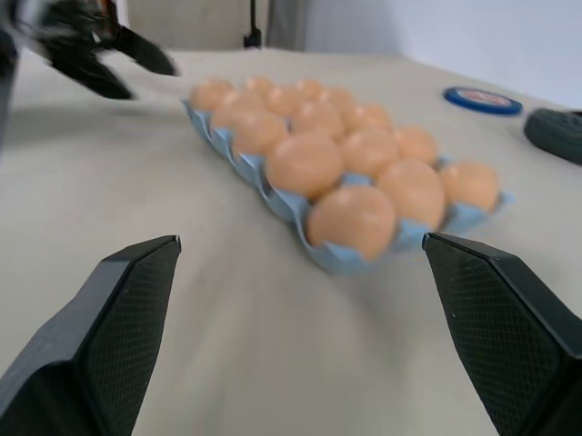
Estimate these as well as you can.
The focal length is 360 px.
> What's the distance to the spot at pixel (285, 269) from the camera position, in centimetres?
around 20.1 cm
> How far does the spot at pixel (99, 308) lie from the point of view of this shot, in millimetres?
around 61 mm
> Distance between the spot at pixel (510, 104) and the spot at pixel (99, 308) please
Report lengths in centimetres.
around 61.3 cm
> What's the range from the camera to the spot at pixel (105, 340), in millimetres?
around 61 mm
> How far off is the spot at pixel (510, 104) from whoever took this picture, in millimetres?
around 521 mm
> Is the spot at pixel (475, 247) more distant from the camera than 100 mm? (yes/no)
no
